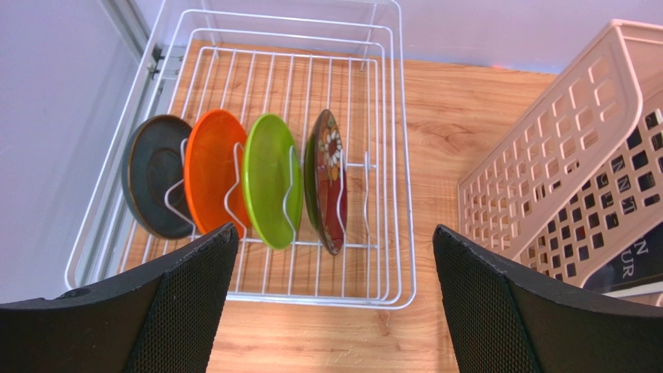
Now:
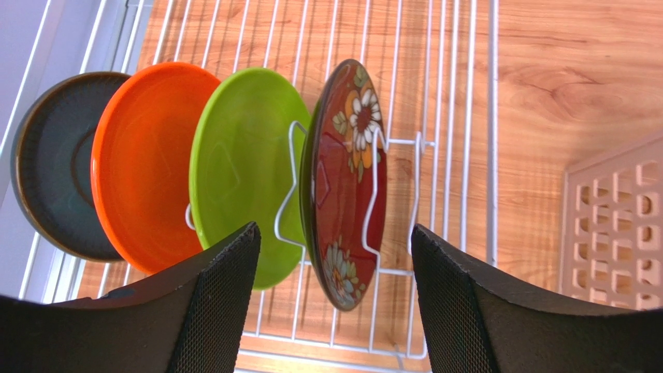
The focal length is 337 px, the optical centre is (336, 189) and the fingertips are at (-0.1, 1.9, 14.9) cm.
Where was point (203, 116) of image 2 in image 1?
[248, 141]
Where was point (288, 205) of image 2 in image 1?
[287, 199]
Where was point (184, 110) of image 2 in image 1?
[225, 140]
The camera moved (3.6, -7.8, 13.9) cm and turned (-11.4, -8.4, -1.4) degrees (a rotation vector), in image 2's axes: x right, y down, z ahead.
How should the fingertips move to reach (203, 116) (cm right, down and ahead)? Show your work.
Match in image 1: (248, 141)
Lens distortion: small
Corrected for the turn = (248, 141) rotated by (11.4, 8.4, 1.4) degrees = (298, 70)
Shift in x = 298 - 203 = 95 px
Pixels from centre = 298 - 336 = -38 px
Depth = (focal length * move right - pixels from centre * move ahead) / shift = (337 * 3.6 - (-38) * 13.9) / 95 = (1213.2 - (-528.2)) / 95 = 1741.4 / 95 = 18.3 cm
Right of the camera = (x - centre x) * depth / focal length = (203 - 336) * 18.3 / 337 = -7.2 cm
Down from the camera = (y - centre y) * depth / focal length = (116 - 189) * 18.3 / 337 = -4.0 cm
From the fingertips = (right, down, depth) - fingertips = (-7.2, -4.0, 18.3) - (-0.1, 1.9, 14.9) = (-7.1, -5.9, 3.4) cm
Between the fingers? no
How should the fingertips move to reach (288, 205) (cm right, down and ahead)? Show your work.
Match in image 1: (287, 199)
Lens distortion: small
Corrected for the turn = (287, 199) rotated by (11.4, 8.4, 1.4) degrees = (337, 131)
Shift in y = 131 - 205 = -74 px
Pixels from centre = 131 - 189 = -58 px
Depth = (focal length * move down - pixels from centre * move ahead) / shift = (337 * (-7.8) - (-58) * 13.9) / (-74) = (-2628.6 - (-806.2)) / (-74) = -1822.4 / (-74) = 24.6 cm
Right of the camera = (x - centre x) * depth / focal length = (288 - 336) * 24.6 / 337 = -3.5 cm
Down from the camera = (y - centre y) * depth / focal length = (205 - 189) * 24.6 / 337 = 1.2 cm
From the fingertips = (right, down, depth) - fingertips = (-3.5, 1.2, 24.6) - (-0.1, 1.9, 14.9) = (-3.4, -0.7, 9.7) cm
Between the fingers? no
